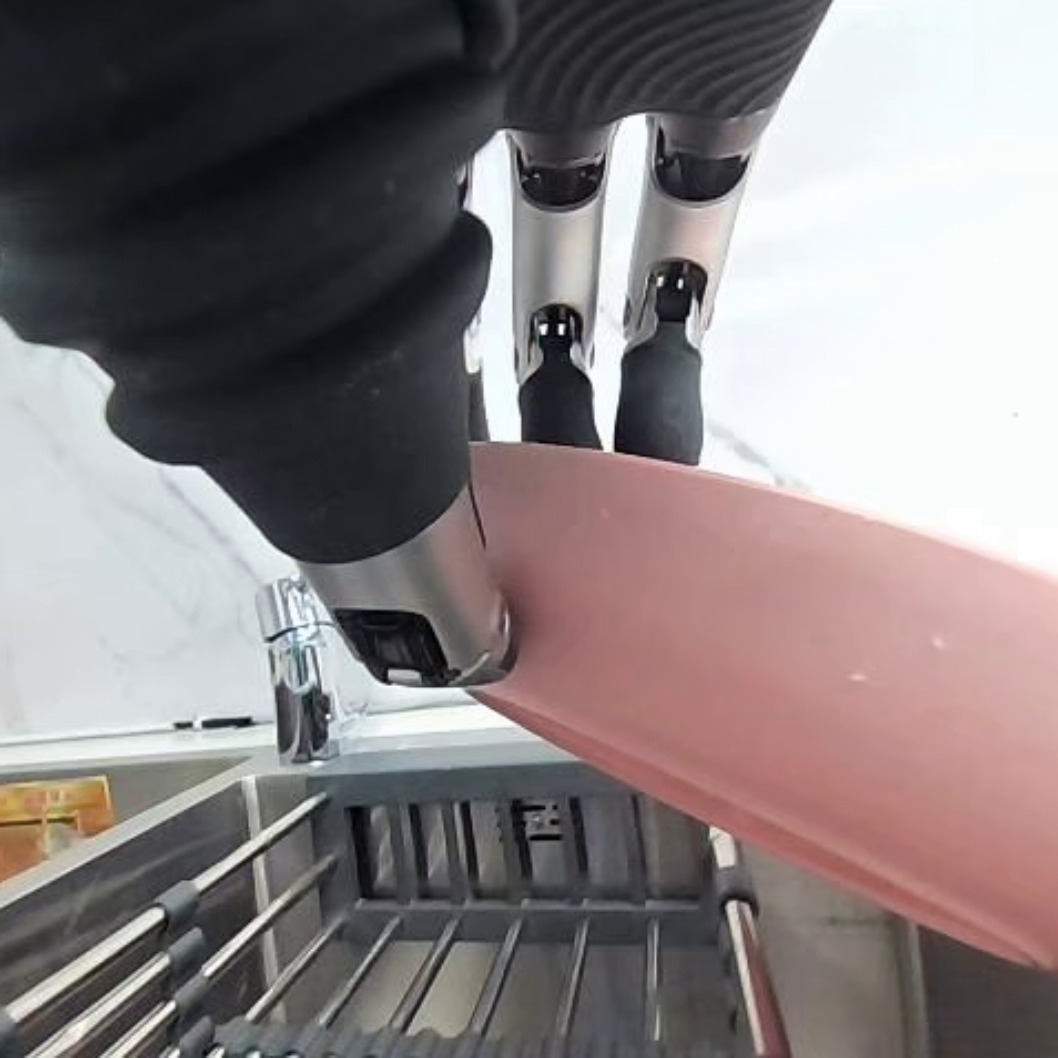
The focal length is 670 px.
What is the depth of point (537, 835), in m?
0.38
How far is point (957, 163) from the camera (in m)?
0.41
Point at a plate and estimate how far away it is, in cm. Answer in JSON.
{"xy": [828, 695], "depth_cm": 8.7}
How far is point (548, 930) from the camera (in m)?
0.36
